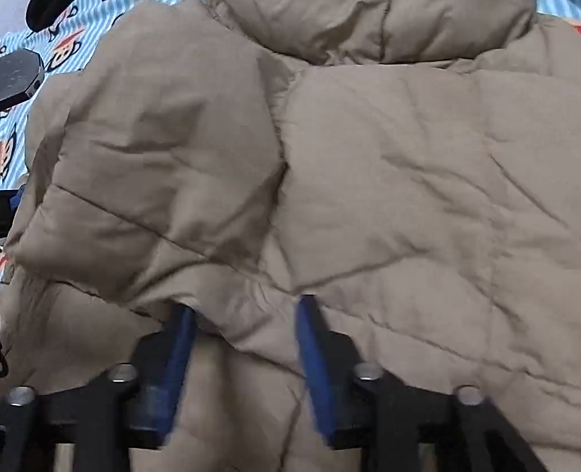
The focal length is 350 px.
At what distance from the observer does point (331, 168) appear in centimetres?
17.2

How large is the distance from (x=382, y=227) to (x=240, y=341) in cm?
8.3

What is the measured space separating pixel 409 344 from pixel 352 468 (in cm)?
6.3

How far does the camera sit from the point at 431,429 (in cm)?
7.1

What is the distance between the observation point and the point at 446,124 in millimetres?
166

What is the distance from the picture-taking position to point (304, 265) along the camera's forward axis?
16.6 centimetres

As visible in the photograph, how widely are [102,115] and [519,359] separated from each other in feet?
0.70

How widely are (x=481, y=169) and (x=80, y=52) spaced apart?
48.4cm

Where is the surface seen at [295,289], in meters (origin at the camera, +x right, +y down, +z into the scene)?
(0.003, 0.026, 0.165)

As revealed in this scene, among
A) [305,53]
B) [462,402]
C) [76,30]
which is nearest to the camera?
[462,402]

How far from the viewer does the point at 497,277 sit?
14.7 cm

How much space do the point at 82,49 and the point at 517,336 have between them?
53.9 cm

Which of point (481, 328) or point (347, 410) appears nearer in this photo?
point (347, 410)

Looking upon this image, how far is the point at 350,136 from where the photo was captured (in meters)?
0.17

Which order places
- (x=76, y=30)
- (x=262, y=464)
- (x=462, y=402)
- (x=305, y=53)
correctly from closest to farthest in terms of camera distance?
(x=462, y=402) → (x=262, y=464) → (x=305, y=53) → (x=76, y=30)

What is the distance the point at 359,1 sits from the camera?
0.18 m

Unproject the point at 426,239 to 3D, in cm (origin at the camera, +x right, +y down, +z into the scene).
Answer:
(6.5, 0.2, 15.7)

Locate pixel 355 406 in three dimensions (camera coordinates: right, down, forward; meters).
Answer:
(0.017, 0.042, 0.077)

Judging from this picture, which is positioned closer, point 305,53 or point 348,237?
point 348,237

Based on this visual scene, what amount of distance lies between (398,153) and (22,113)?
48.7cm

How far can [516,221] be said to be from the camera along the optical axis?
150mm

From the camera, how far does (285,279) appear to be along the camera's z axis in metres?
0.17

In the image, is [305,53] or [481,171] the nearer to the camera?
[481,171]
